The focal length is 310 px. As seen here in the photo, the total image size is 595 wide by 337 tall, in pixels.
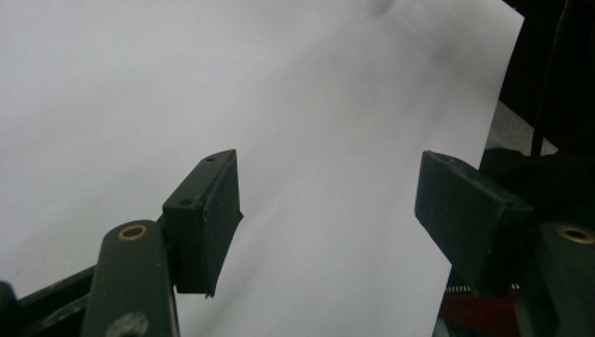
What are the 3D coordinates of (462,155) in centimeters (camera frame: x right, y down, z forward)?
(14.1, -1.2, 25.9)

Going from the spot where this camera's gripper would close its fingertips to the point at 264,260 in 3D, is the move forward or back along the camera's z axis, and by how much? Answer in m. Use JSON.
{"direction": "forward", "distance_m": 0.053}

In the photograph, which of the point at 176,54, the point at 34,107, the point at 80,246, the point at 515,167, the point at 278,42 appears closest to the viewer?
the point at 80,246

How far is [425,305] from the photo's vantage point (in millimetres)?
184

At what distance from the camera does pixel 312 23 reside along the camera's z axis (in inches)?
10.75

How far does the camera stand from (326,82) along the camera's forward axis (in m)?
0.244

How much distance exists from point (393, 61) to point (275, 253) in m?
0.218

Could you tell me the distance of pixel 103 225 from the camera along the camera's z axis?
0.480 ft

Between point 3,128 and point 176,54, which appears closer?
point 3,128

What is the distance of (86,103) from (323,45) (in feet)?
0.603

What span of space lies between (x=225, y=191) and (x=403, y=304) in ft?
0.470

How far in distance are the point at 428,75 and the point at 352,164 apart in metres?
0.152

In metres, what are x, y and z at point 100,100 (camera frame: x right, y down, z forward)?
(-0.114, -0.040, 0.175)

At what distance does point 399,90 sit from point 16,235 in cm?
27.4

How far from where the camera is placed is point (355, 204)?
20.1cm

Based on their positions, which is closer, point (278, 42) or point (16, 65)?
point (16, 65)

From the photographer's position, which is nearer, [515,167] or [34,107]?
[34,107]

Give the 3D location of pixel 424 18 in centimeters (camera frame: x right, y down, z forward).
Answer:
(14.5, -17.1, 34.6)

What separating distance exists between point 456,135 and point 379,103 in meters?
0.079

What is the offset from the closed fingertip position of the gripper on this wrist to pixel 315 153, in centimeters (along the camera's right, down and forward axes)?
(0.2, -1.2, 9.7)

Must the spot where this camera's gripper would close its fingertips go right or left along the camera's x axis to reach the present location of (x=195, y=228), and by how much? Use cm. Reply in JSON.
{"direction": "left", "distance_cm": 3.4}

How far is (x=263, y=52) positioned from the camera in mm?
236

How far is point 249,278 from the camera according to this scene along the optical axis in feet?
0.517

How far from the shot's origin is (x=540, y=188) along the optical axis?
0.821 feet

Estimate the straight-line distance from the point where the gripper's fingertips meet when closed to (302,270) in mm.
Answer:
79

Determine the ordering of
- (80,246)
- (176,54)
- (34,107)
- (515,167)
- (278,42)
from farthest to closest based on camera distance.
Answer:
(515,167) > (278,42) > (176,54) > (34,107) > (80,246)

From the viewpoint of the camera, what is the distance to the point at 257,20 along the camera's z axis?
25.1 cm
